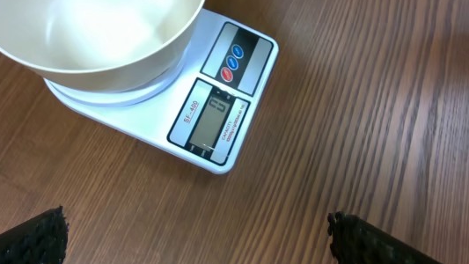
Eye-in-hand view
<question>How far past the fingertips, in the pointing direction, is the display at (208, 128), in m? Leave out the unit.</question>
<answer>0.157</answer>
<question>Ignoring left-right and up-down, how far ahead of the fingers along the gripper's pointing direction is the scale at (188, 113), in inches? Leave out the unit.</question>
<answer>6.5</answer>
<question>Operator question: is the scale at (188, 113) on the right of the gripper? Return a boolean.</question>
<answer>false</answer>
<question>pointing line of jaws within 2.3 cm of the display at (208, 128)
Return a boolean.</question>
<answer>false</answer>
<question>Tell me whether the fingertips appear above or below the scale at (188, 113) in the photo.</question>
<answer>below</answer>
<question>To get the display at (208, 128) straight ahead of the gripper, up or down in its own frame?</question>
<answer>down</answer>
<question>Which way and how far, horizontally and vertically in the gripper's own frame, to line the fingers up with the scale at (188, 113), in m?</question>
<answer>0.015 to the left / 0.030 down</answer>
